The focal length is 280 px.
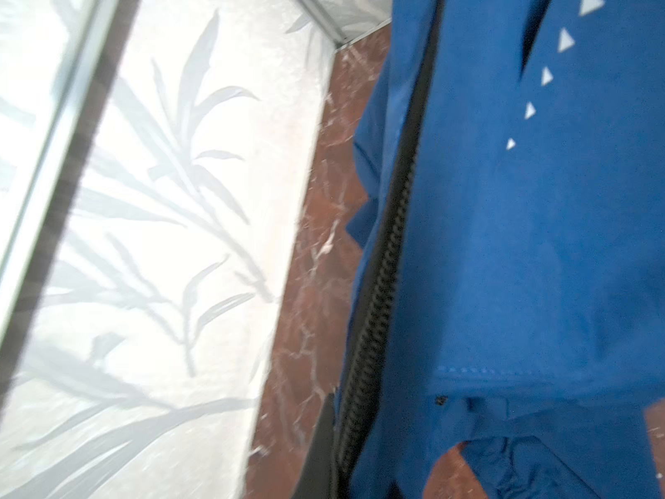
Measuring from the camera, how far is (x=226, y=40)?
0.522m

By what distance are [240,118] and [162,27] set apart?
16.3cm

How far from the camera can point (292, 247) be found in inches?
23.80

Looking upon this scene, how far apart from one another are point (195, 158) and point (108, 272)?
0.218 metres

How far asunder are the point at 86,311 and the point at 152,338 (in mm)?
97

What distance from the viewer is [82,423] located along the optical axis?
0.410m

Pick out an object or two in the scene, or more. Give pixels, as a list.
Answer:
- zipper teeth (378, 281)

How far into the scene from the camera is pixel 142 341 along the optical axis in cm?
45.8

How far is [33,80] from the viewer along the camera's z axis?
0.359m

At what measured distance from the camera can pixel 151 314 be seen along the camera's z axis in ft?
1.524

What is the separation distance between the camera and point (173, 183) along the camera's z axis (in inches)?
18.78

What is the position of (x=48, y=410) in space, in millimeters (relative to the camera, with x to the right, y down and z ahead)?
(-378, 200, 385)

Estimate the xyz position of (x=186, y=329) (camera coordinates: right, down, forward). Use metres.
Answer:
(-0.257, 0.131, 0.504)

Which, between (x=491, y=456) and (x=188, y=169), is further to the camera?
(x=188, y=169)

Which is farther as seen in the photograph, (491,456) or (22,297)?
(22,297)

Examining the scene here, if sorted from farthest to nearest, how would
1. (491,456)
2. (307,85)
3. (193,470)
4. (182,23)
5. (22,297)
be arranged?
(307,85) → (193,470) → (182,23) → (22,297) → (491,456)

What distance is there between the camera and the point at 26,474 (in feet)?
1.225

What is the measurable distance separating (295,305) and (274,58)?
0.486 metres
